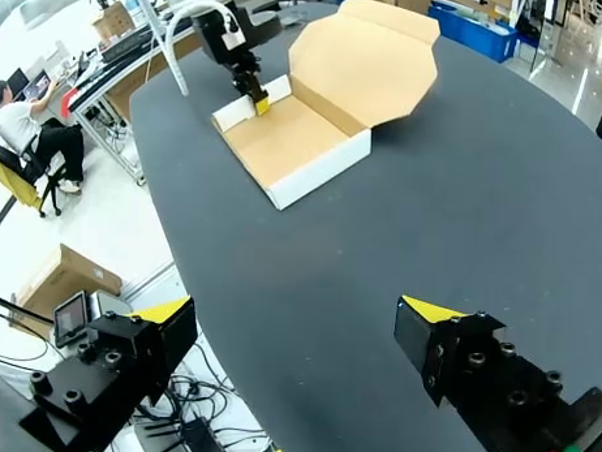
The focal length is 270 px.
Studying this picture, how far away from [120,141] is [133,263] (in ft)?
3.20

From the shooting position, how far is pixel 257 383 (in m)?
0.23

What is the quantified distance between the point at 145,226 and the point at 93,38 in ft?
8.01

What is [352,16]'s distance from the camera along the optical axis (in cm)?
33.5

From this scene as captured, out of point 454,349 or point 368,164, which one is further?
point 368,164

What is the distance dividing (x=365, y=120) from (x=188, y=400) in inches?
40.85

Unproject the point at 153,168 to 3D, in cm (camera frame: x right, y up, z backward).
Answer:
(-25.6, 9.6, -41.8)

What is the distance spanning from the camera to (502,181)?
276 mm

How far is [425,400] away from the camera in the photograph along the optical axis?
0.637 ft

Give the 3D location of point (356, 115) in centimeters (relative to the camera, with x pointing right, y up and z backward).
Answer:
(7.0, 13.9, -32.2)

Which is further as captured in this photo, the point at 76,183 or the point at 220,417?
the point at 76,183

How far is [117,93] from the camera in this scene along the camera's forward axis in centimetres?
121.1

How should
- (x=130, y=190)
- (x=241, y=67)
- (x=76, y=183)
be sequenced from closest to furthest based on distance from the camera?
1. (x=241, y=67)
2. (x=130, y=190)
3. (x=76, y=183)

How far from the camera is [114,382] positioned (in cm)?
4.9

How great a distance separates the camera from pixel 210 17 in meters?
0.25

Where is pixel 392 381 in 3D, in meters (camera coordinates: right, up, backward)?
(0.083, -0.142, -0.211)

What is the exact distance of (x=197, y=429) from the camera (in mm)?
736

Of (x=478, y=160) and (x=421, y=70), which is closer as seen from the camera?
(x=421, y=70)

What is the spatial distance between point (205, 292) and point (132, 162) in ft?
5.06

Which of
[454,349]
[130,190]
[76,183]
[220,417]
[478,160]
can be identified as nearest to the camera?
[454,349]

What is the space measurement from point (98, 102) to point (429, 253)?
2777 millimetres

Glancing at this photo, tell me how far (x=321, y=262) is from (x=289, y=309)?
2.28 inches

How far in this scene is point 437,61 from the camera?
0.42m
